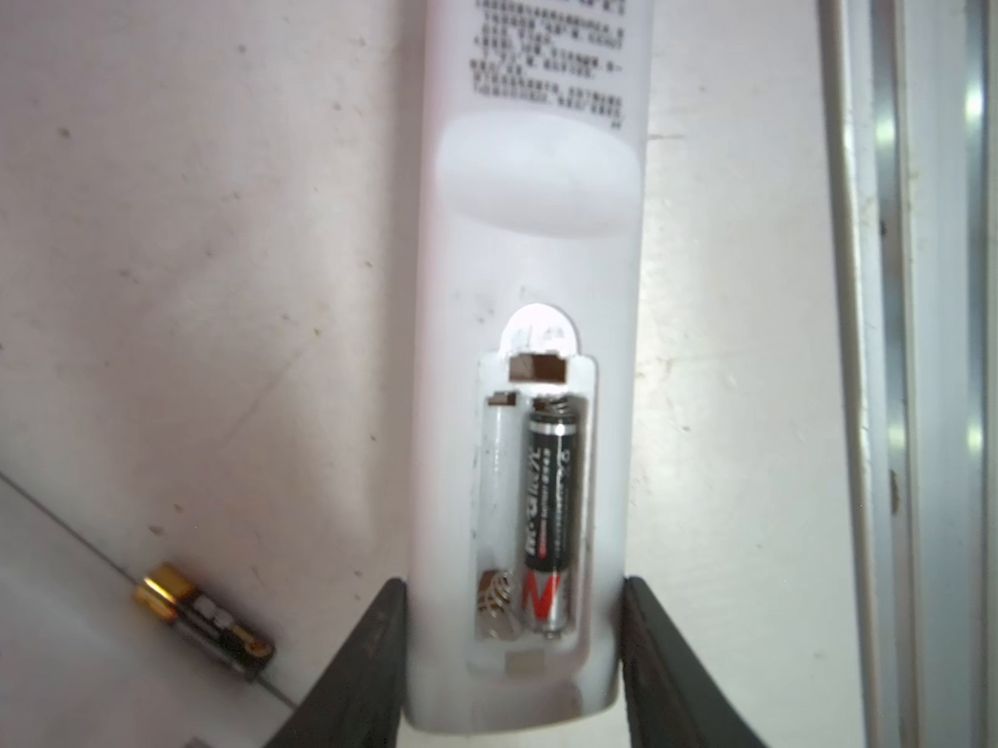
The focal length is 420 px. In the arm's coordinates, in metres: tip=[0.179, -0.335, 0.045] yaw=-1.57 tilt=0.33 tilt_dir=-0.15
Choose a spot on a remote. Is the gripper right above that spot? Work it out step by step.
Remote: at (532, 194)
Going straight down, the gripper lands at: (509, 610)
Offset right in the picture ≈ 0.005 m
Offset up in the picture ≈ 0.084 m
Picture right, in the arm's axes = (cos(yaw), sin(yaw)) = (cos(-1.57), sin(-1.57)) = (0.001, -1.000)
Picture up, in the arm's axes = (-sin(yaw), cos(yaw)) = (1.000, 0.001)
Move = offset right × picture right + offset up × picture up = 0.005 × (0.001, -1.000) + 0.084 × (1.000, 0.001) = (0.084, -0.005) m
New position = tip + move = (0.179, -0.335) + (0.084, -0.005) = (0.263, -0.340) m
Distance to move = √(0.084² + (-0.005)²) = 0.084 m
Lined up (within 0.02 m)? 0.084 ≥ 0.02, so no
